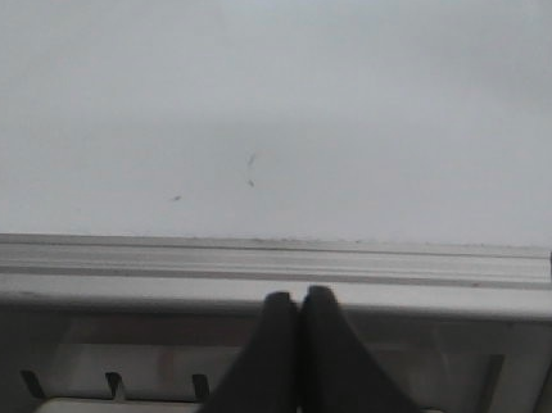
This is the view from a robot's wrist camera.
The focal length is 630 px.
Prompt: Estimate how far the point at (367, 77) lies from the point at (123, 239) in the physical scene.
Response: 8.8 cm.

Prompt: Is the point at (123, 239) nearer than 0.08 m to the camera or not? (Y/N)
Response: N.

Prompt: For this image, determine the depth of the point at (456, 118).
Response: 18.8 cm.

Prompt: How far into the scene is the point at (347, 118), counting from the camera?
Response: 19.0 cm.

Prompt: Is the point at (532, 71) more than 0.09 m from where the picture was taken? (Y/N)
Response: Y.

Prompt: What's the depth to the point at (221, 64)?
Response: 19.5 cm.

